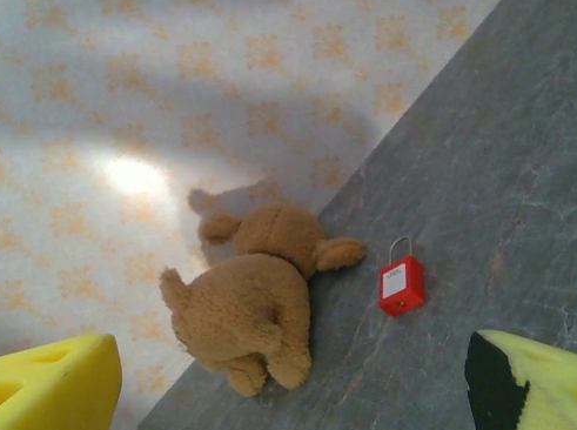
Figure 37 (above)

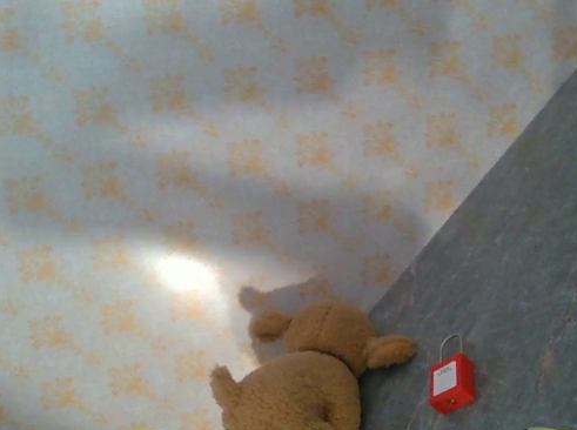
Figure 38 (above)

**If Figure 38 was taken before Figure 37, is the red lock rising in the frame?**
Yes.

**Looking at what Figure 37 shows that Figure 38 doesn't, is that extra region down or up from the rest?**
Down.

